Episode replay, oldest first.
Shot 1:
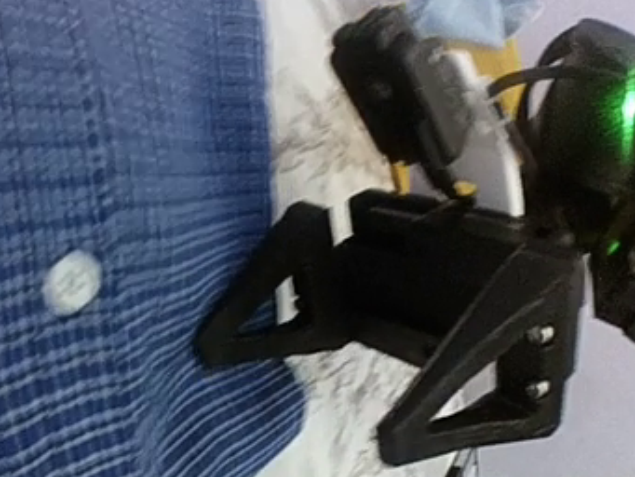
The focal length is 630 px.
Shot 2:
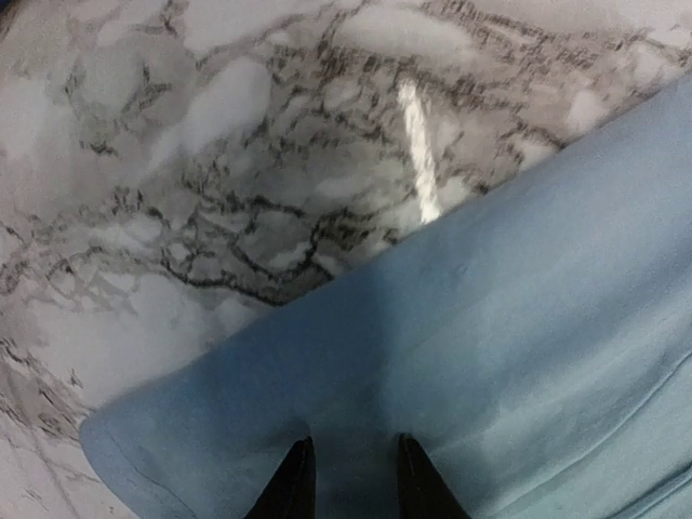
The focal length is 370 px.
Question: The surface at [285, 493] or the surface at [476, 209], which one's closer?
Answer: The surface at [285, 493]

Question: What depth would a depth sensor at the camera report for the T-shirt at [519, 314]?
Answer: 88 mm

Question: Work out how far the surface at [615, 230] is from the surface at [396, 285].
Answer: 65 mm

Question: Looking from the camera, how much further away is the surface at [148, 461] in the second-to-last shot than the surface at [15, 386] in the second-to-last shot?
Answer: 45 mm

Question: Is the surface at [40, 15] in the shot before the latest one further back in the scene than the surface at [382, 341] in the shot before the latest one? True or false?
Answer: False

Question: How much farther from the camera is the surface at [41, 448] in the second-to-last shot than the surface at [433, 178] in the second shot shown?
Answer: 41 mm

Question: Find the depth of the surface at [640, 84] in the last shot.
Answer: 79 mm

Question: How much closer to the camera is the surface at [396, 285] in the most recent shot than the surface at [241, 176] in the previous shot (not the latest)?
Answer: 165 mm

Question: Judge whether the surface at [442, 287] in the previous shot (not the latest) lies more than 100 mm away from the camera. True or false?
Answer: True

